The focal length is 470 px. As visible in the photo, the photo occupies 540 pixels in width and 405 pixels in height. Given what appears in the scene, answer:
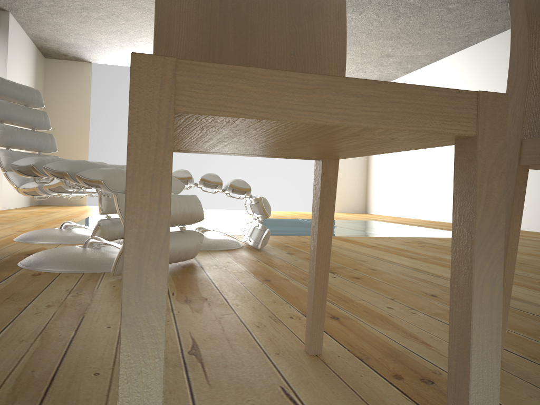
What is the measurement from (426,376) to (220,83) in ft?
2.22

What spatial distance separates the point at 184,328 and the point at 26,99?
252 cm

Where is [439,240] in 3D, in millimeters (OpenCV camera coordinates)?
(1344, 410, 3706)

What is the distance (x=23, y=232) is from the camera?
3.16 meters

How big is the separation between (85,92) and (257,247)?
6.51 meters

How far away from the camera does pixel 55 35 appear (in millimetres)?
6584

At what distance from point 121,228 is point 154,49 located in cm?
207

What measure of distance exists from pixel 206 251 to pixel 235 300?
45.2 inches

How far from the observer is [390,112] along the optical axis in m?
0.48

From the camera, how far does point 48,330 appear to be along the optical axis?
1.02m

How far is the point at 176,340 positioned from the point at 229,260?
119 centimetres

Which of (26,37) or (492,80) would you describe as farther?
(26,37)

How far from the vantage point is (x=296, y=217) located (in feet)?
22.2

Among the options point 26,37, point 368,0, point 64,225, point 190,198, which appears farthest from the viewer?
point 26,37

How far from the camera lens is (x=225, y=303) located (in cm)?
134

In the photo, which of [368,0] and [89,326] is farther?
[368,0]

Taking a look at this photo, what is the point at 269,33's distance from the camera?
845 mm

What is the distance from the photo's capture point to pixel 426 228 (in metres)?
5.22

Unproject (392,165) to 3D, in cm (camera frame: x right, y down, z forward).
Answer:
(219, -41, 836)

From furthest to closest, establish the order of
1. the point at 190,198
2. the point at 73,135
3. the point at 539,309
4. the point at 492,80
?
the point at 73,135
the point at 492,80
the point at 190,198
the point at 539,309

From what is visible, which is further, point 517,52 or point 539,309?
point 539,309

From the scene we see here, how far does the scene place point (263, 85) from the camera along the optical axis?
45cm

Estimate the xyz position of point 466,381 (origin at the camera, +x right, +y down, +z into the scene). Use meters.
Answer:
(0.22, 0.21, 0.51)
